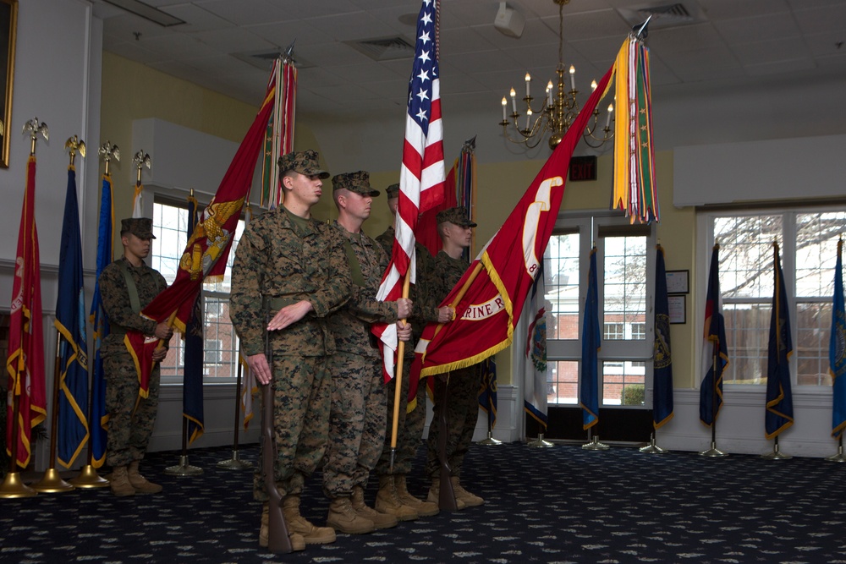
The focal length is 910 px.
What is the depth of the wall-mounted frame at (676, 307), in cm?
846.1
